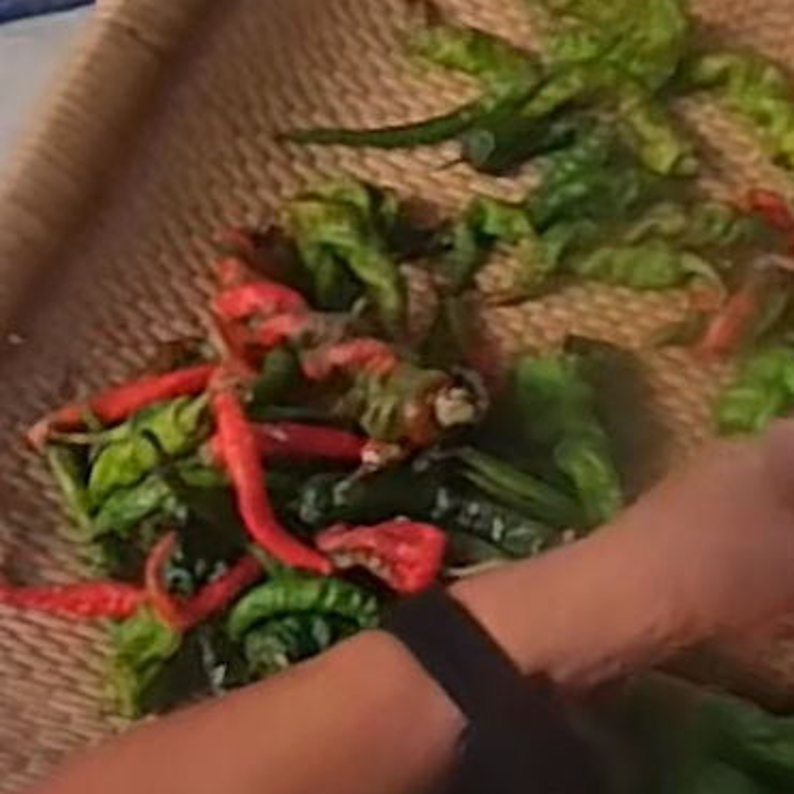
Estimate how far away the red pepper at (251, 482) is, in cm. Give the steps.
Edges: (217, 385), (321, 575)
Real size ≈ 8.2 cm
Size in the image = sqrt((321 - 217)^2 + (575 - 385)^2) = 217 px
Focal length ≈ 1420 px
Depth = focal length * real size / size in the image = 1420 * 8.2 / 217 = 53.7 cm
